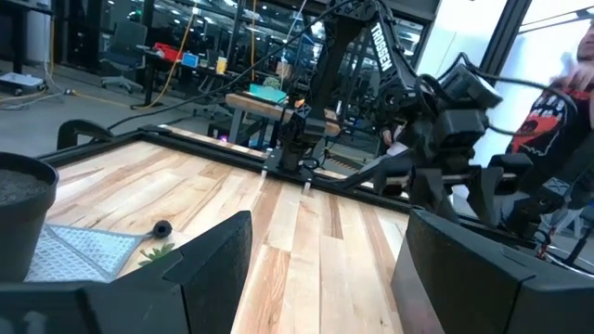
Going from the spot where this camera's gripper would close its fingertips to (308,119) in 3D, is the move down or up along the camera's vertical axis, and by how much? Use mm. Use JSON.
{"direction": "up", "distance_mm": 133}

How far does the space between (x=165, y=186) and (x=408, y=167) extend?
0.42m

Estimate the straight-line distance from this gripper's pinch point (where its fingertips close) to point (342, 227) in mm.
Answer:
495

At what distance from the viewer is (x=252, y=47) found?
13.712 ft

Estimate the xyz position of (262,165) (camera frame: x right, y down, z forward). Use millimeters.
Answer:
(-95, -11, 755)

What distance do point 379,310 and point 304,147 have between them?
414mm

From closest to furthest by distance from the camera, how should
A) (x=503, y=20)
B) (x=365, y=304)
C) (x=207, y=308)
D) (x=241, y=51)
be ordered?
(x=207, y=308), (x=365, y=304), (x=503, y=20), (x=241, y=51)

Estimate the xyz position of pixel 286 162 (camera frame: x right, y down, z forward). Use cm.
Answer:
(-3.4, -1.7, 74.3)

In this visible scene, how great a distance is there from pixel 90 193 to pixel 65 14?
18.039 feet

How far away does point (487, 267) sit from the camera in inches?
2.59

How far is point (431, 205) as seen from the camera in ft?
1.25

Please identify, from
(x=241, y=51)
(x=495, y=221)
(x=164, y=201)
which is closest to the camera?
(x=495, y=221)

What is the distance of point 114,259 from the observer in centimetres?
33.7

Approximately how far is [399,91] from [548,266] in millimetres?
455

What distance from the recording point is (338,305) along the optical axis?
0.38 metres

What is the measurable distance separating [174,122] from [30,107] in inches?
54.93

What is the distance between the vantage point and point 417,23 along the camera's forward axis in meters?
4.67

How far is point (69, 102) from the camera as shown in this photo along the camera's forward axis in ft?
11.78

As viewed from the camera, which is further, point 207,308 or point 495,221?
point 495,221

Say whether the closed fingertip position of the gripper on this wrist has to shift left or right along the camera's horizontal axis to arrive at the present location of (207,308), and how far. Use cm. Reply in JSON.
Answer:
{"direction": "left", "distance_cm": 3.1}

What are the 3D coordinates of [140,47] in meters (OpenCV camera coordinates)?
(-2.215, -1.696, 4.135)

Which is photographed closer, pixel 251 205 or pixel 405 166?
pixel 405 166

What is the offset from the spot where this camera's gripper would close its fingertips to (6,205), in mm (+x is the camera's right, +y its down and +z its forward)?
(-231, 8, 114)

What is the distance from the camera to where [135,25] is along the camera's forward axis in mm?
4270

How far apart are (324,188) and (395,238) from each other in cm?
22.0

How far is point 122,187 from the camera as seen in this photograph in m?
0.50

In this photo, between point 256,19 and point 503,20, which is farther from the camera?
point 256,19
